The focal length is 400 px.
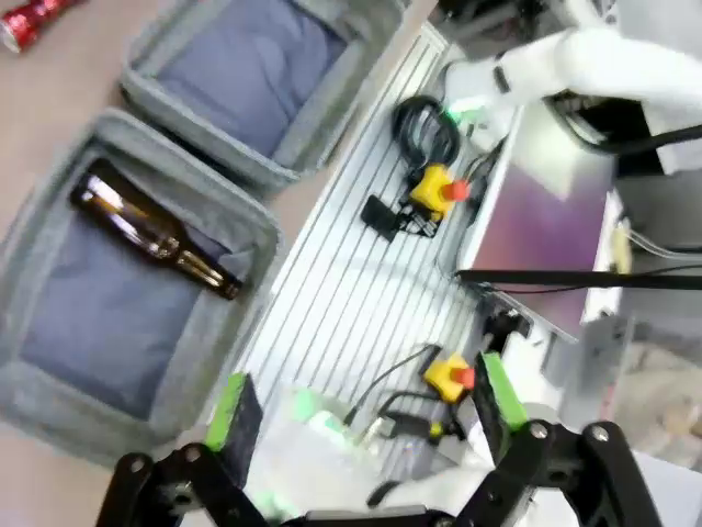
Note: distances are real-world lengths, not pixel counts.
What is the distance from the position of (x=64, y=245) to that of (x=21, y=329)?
3.78 inches

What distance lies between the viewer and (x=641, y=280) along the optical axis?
40.8 cm

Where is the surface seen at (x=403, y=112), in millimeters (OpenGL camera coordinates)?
(101, 304, -729)

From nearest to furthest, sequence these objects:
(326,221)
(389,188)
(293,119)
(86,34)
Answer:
(86,34) → (293,119) → (326,221) → (389,188)

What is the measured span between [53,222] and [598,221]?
1.145 metres

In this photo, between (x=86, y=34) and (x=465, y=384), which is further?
(x=465, y=384)

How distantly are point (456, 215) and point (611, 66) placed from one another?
0.447 metres

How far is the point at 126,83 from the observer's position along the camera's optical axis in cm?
28.8

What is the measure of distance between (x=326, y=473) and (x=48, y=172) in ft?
1.728

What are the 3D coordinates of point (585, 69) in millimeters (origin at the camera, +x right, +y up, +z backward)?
(385, 328, -518)

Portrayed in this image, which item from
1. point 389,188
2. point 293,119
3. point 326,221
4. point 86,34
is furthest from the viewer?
point 389,188

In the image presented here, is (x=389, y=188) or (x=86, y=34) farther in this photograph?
(x=389, y=188)

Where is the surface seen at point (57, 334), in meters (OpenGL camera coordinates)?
(-0.288, -0.064, -0.313)

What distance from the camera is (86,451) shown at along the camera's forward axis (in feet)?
0.932

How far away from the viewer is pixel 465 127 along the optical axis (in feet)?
2.640

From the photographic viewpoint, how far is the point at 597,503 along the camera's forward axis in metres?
0.075

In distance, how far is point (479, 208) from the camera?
837 millimetres

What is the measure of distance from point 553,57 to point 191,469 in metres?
0.764

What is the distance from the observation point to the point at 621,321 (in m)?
0.822

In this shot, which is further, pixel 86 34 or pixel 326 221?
pixel 326 221

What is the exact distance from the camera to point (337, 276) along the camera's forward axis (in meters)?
0.660

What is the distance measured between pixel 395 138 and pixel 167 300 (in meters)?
0.529

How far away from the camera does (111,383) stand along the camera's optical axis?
0.345 m
